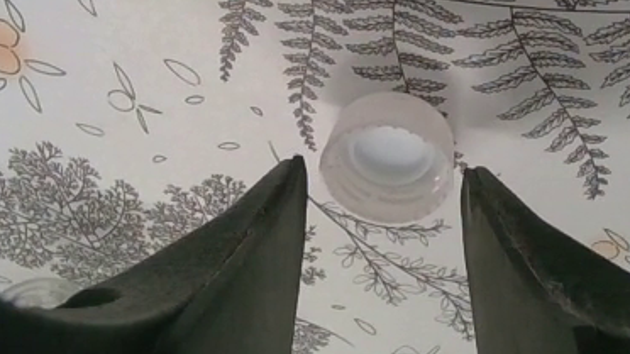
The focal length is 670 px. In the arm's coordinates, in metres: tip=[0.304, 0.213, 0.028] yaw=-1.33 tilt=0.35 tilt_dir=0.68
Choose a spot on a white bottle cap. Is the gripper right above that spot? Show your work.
White bottle cap: pixel (390, 153)
Where the gripper would land: (387, 162)
Gap right in the image ≈ 0.000 m
Gap up in the image ≈ 0.001 m
Image right, in the arm's axes = (cos(yaw), sin(yaw)) = (cos(-1.33), sin(-1.33)) = (0.238, -0.971)
Image up, in the arm's axes = (-sin(yaw), cos(yaw)) = (0.971, 0.238)
Move = gap right × image right + gap up × image up = 0.000 × (0.238, -0.971) + 0.001 × (0.971, 0.238) = (0.001, 0.000) m
Goal = tip + move = (0.304, 0.213) + (0.001, 0.000) = (0.305, 0.213) m
Distance to move = √(0.001² + 0.000²) = 0.001 m
Lined up (within 0.02 m)? 0.001 < 0.02, so yes
